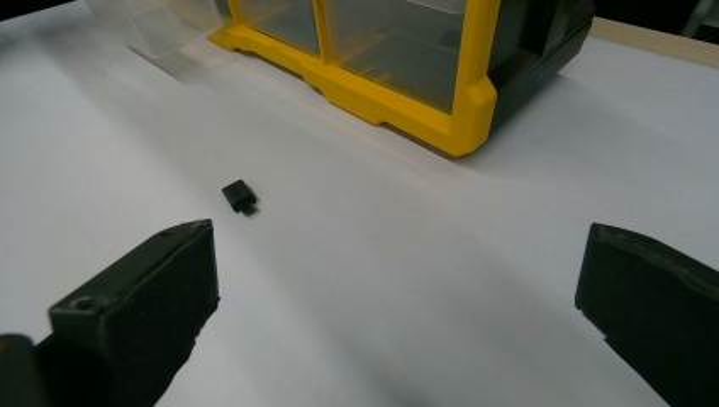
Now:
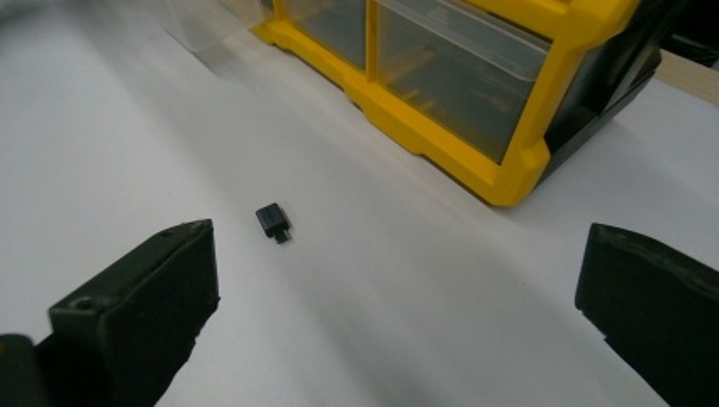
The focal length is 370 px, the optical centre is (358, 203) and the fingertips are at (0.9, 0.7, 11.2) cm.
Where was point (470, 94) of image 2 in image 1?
[420, 58]
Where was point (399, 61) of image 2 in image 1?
[353, 43]
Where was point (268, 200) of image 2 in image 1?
[234, 178]
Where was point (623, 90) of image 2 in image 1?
[558, 33]
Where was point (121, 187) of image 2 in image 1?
[91, 187]
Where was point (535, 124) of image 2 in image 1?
[473, 59]
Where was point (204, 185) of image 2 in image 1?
[172, 176]
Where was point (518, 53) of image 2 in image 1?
out of view
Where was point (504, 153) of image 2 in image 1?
[453, 98]
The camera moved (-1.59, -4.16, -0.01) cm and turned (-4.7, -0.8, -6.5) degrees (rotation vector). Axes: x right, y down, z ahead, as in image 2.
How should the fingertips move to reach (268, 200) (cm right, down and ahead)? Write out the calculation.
Match in image 1: (234, 178)
Lens distortion: small
Without the rotation = (234, 178) rotated by (4.7, 0.8, 6.5) degrees = (244, 134)
Parallax in y = 134 − 200 = -66 px
Pixels from centre = 134 − 203 = -69 px
Depth = (focal length × move down − pixels from centre × move ahead) / parallax = (370 × (-4.16) − (-69) × (-0.01)) / (-66) = (-1539.2 − 0.69) / (-66) = -1539.89 / (-66) = 23.3 cm
Right of the camera = (x − centre x) × depth / focal length = (268 − 358) × 23.3 / 370 = -5.7 cm
Down from the camera = (y − centre y) × depth / focal length = (200 − 203) × 23.3 / 370 = -0.2 cm
Offset = (right, down, depth) − fingertips = (-5.7, -0.2, 23.3) − (0.9, 0.7, 11.2) = (-6.6, -0.9, 12.1) cm
Between the fingers? no
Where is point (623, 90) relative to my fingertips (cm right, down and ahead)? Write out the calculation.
Match in image 1: (558, 33)
Lens distortion: small
Without the rotation = (558, 33) rotated by (4.7, 0.8, 6.5) degrees = (594, 19)
Parallax in y = 19 − 90 = -71 px
Pixels from centre = 19 − 203 = -184 px
Depth = (focal length × move down − pixels from centre × move ahead) / parallax = (370 × (-4.16) − (-184) × (-0.01)) / (-71) = (-1539.2 − 1.84) / (-71) = -1541.04 / (-71) = 21.7 cm
Right of the camera ≈ 15.7 cm
Down from the camera ≈ -6.7 cm
Offset = (right, down, depth) − fingertips = (15.7, -6.7, 21.7) − (0.9, 0.7, 11.2) = (14.8, -7.4, 10.5) cm
Between the fingers? no
